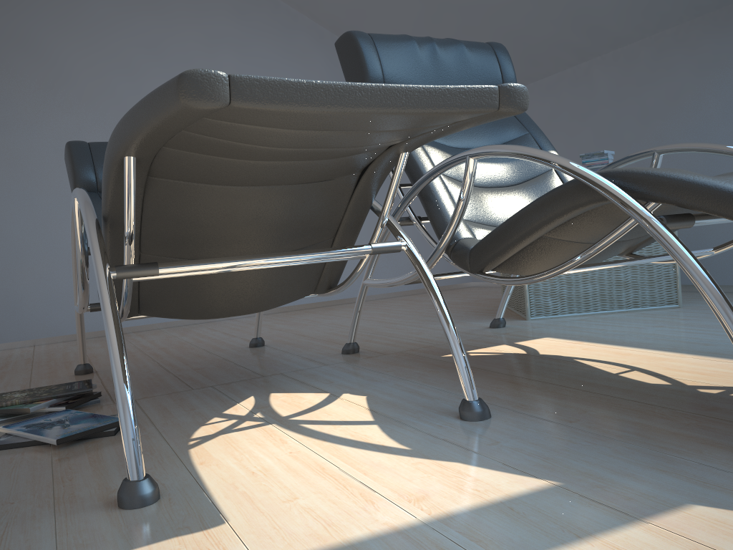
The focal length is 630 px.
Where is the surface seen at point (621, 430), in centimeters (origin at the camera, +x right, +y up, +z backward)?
(53, -32, -132)

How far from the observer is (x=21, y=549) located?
1.00 meters

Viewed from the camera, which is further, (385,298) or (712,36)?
(385,298)

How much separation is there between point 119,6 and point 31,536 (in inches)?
158

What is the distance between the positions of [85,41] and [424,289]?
3055 millimetres

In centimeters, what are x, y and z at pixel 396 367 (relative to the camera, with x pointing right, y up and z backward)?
(11, -32, -220)

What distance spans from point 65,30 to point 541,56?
3110mm

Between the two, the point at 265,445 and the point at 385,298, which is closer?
the point at 265,445

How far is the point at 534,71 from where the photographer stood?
447 centimetres

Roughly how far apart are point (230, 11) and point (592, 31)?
2.48 metres

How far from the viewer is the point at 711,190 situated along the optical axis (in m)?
1.20

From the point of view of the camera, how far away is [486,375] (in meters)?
1.95

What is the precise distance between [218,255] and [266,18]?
3.52 metres

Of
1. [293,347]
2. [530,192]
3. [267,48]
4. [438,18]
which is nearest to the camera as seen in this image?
[530,192]

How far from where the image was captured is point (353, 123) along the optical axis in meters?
1.06

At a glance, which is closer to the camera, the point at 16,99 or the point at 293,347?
the point at 293,347

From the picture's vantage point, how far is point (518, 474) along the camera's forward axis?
1.13 metres

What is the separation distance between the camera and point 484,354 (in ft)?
7.57

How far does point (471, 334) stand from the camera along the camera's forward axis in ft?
9.17

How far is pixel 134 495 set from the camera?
1.13 metres

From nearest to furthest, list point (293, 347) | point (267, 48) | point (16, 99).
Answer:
point (293, 347) → point (16, 99) → point (267, 48)

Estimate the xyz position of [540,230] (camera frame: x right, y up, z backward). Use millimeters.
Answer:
(447, 113, -1629)

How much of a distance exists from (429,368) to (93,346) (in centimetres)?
232
